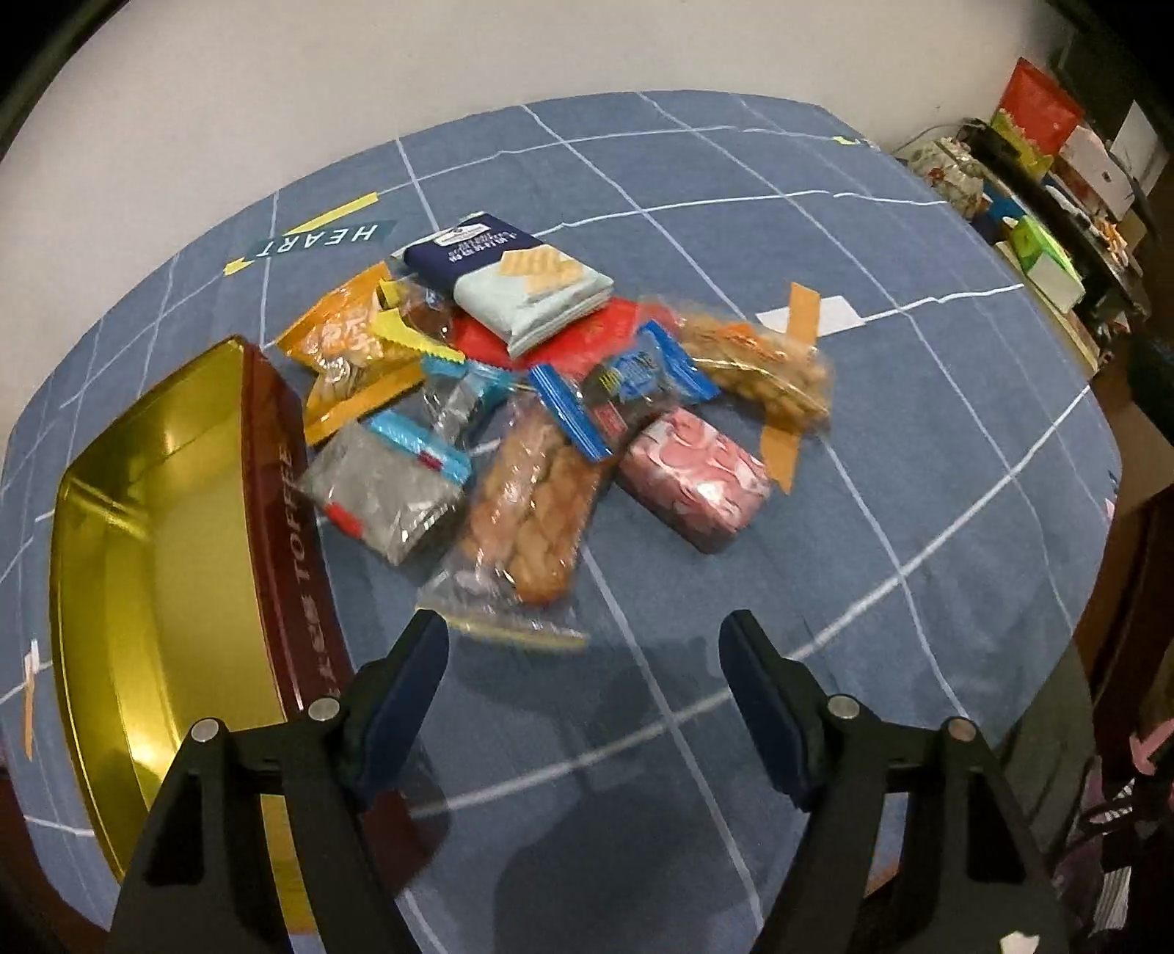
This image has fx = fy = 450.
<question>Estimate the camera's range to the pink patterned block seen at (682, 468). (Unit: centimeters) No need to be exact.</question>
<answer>Somewhere near 16 cm.</answer>
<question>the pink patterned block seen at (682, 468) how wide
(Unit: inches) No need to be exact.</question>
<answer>About 2 in across.</answer>
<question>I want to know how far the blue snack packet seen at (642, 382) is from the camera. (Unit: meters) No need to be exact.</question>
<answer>The depth is 0.16 m.</answer>
